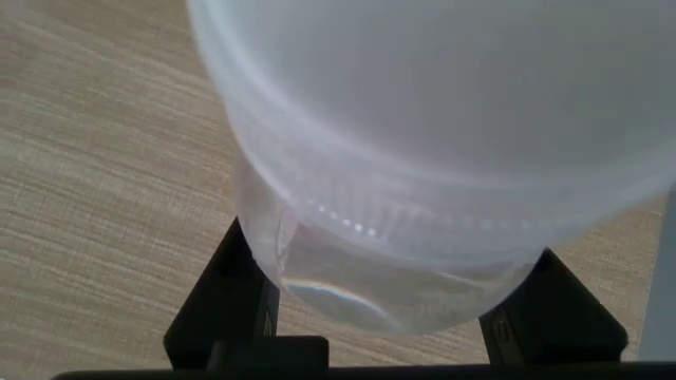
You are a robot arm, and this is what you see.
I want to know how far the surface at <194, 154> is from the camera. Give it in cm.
Depth: 21.3 cm.
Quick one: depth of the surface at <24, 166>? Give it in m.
0.205 m from the camera.
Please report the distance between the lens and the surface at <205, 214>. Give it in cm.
20.7 cm, roughly.
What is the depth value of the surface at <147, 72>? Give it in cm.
21.9 cm.
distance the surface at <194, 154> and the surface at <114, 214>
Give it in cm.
It's about 5.8 cm.
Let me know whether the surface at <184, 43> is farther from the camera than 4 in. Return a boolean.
True
